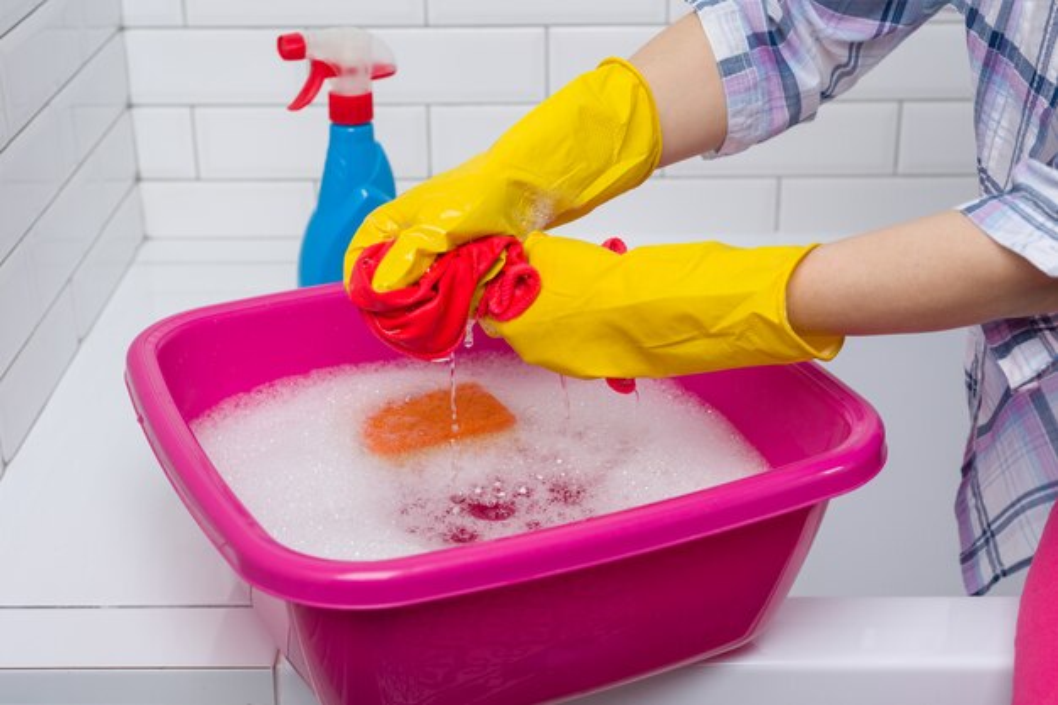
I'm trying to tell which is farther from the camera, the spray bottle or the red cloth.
the spray bottle

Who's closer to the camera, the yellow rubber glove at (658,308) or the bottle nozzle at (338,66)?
the yellow rubber glove

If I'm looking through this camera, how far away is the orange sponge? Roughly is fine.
5 ft

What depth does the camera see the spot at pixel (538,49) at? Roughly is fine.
7 ft

